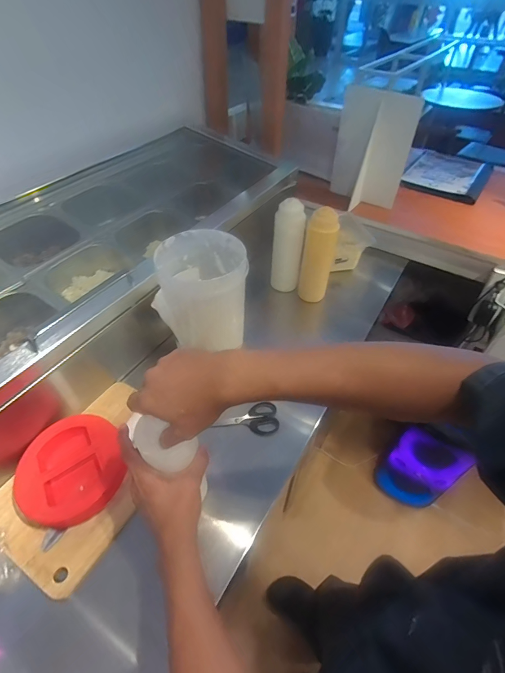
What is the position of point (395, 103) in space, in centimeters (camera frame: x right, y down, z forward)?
(36.8, -60.0, 90.3)

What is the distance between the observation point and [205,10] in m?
1.013

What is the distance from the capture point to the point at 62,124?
44.50 inches

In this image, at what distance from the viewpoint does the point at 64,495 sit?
528mm

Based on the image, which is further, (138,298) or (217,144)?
(217,144)

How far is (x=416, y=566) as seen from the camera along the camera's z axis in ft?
4.238

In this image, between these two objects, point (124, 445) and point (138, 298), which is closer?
point (124, 445)

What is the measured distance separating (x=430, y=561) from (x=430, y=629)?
126.9 centimetres

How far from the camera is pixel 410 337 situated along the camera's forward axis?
1482 mm

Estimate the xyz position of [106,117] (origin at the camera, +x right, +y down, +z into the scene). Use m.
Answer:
(-0.486, -0.729, 1.165)

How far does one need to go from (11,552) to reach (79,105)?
1238 mm

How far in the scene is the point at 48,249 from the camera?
0.798 meters

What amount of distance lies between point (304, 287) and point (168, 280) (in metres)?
0.403

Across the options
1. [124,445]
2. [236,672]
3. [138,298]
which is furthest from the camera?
[138,298]

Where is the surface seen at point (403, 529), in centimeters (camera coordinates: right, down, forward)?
(58.4, 75.0, 136.0)

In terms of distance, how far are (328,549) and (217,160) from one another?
4.590 feet

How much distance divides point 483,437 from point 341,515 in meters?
1.274

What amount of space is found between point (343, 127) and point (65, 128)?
0.880 metres

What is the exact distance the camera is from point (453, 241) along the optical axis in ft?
3.835

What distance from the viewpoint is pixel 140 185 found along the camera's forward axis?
0.891m

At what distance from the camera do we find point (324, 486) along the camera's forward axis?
1407mm

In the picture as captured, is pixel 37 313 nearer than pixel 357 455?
Yes

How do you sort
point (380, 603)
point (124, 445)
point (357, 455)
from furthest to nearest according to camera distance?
point (357, 455) > point (380, 603) > point (124, 445)
